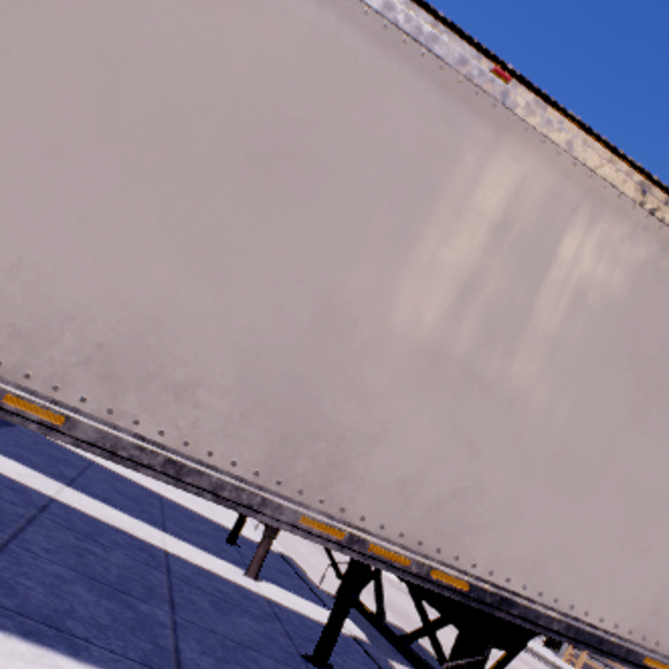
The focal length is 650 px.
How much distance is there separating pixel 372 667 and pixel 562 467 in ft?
13.4

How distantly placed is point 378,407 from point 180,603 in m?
3.05

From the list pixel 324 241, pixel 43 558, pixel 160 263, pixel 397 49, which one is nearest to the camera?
pixel 160 263

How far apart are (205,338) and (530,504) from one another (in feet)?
6.61

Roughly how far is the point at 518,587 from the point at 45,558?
332 cm

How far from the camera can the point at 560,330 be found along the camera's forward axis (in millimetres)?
3726

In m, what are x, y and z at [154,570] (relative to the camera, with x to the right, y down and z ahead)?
(-1.62, 2.19, 5.95)

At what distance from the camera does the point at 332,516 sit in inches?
128

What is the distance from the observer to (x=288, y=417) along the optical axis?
3.26 metres

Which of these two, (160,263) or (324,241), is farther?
(324,241)

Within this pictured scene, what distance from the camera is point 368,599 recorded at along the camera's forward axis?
15.2 metres

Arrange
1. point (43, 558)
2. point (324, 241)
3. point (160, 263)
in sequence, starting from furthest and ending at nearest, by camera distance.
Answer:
point (43, 558), point (324, 241), point (160, 263)

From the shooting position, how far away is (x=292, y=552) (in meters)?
16.6

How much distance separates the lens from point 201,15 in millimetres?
3367

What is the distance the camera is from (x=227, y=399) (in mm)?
3190

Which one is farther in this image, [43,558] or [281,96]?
[43,558]

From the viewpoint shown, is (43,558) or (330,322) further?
(43,558)

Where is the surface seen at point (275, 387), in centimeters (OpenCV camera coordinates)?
(-27, 28, 326)

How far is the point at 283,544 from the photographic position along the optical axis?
17.6 metres

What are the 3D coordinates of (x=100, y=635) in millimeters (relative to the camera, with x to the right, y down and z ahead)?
(-1340, 1758, 3758)

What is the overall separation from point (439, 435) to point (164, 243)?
1.68 metres

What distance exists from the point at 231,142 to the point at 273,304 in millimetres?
797

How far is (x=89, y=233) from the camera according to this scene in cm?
312
